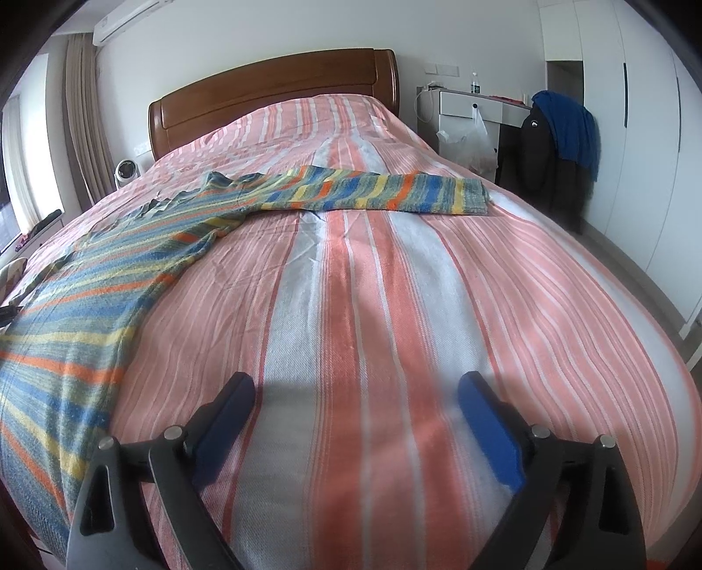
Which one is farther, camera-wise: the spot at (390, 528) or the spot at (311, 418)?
spot at (311, 418)
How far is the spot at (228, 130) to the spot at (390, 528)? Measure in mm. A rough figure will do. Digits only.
1793
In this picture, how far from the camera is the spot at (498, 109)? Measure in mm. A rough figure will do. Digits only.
1140
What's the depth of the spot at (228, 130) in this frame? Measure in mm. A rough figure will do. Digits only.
1273
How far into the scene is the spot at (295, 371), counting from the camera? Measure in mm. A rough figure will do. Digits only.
115
